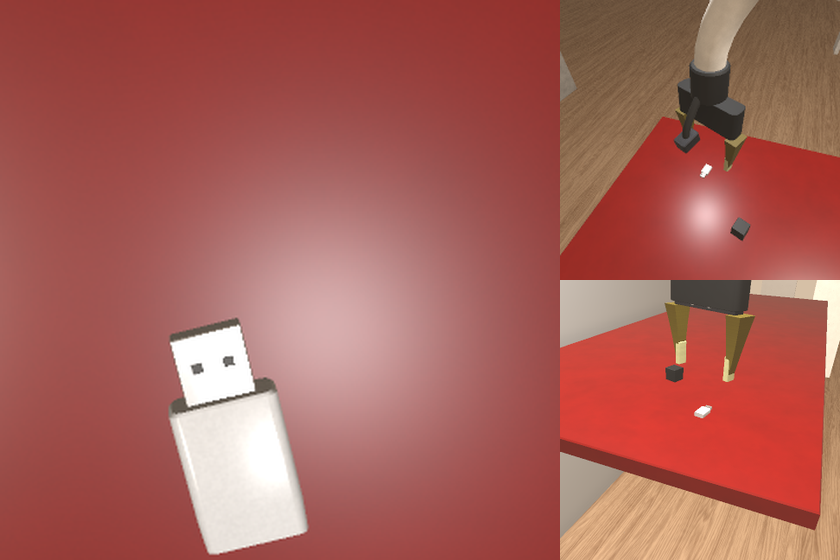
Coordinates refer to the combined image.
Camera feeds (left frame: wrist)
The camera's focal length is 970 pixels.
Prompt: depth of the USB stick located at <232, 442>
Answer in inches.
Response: 6.3 in.

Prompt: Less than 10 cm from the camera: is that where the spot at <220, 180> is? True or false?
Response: False.

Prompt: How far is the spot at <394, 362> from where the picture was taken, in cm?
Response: 17.0 cm.

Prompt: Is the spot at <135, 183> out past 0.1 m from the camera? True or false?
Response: True.

